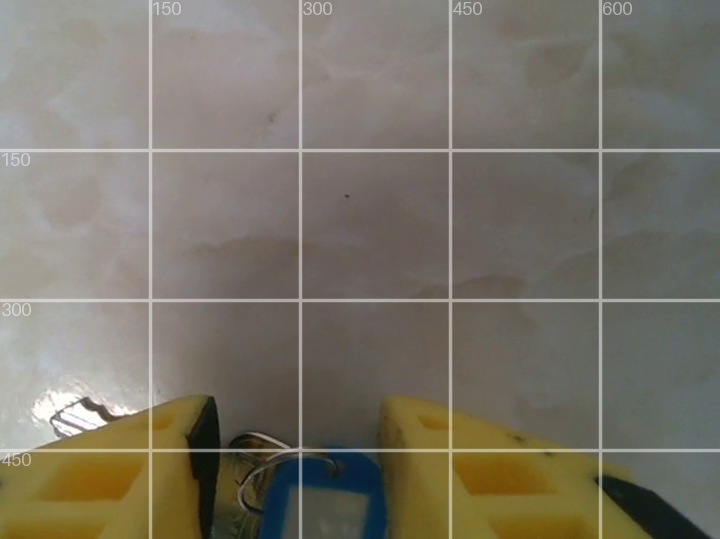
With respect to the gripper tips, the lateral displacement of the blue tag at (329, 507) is 0.6 centimetres right.
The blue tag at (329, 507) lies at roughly 9.3 centimetres from the camera.
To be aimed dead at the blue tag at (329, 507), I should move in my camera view down.
